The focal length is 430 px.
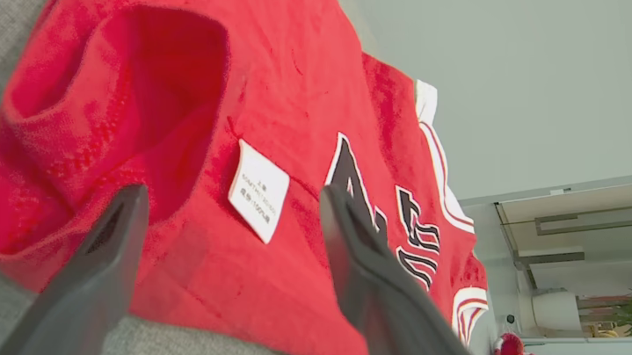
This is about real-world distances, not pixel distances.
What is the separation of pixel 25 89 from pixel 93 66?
0.017 m

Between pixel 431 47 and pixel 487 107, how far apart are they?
15.3 cm

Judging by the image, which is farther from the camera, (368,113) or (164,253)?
(368,113)

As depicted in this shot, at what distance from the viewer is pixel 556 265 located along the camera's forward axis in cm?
403.2

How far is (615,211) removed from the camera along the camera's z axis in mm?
3596

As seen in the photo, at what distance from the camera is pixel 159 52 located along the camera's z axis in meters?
0.112

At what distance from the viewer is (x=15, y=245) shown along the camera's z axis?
0.086m

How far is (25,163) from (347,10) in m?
0.276

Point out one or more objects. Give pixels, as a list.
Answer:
- garment [220,137]

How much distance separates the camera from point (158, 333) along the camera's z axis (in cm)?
11.7

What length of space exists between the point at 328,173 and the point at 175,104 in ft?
0.335

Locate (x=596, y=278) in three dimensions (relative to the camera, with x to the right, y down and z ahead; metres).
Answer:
(2.269, 0.830, 4.032)

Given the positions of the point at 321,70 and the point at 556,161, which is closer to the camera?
the point at 321,70

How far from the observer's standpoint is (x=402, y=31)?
701mm

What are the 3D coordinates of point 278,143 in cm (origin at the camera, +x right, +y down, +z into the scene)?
(-1.5, -1.3, 16.7)

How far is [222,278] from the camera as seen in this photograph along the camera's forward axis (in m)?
0.129

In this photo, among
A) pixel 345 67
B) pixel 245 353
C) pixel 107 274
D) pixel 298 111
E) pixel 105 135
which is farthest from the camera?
pixel 345 67

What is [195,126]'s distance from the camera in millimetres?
119
